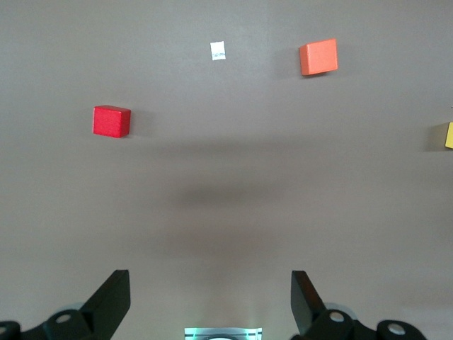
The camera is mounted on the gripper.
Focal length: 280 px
In reality, the orange cube is 0.06 m wide.
